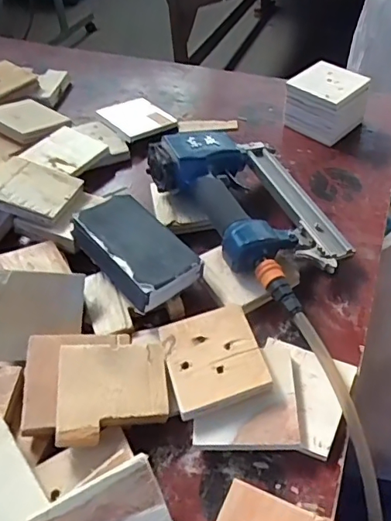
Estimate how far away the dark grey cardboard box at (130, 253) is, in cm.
53.8
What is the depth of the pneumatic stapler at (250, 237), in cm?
60.0
